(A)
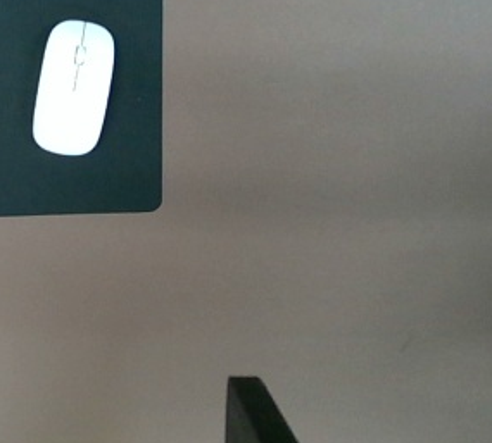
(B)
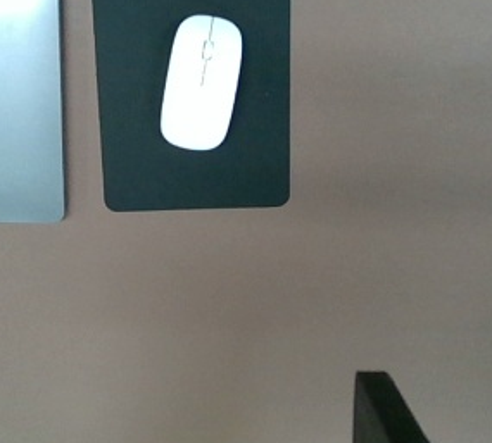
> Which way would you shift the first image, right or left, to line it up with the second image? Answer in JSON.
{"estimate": "right"}
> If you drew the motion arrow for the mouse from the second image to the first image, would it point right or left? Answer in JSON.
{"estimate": "left"}
